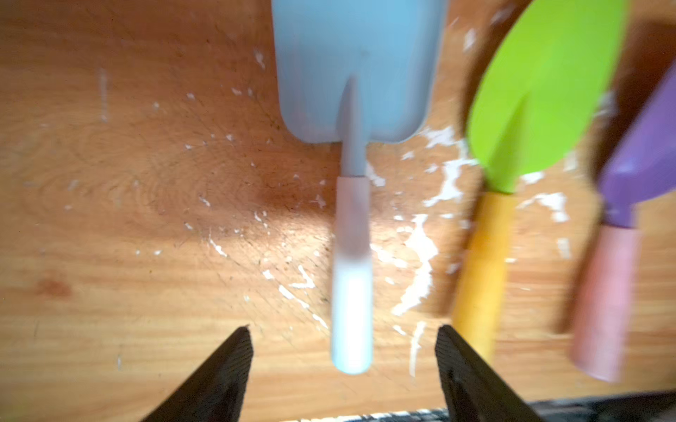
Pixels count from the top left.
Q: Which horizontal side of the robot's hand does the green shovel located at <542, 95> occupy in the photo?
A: right
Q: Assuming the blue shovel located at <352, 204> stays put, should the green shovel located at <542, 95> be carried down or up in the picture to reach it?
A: down
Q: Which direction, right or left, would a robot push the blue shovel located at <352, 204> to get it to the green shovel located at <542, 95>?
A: right
